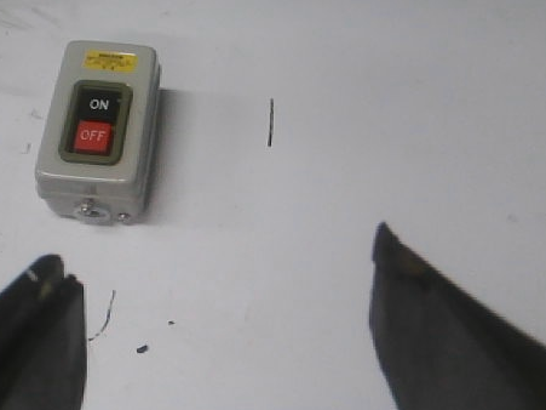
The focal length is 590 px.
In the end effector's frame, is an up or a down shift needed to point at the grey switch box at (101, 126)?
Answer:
Down.
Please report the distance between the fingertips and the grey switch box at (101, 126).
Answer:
21.9 cm.
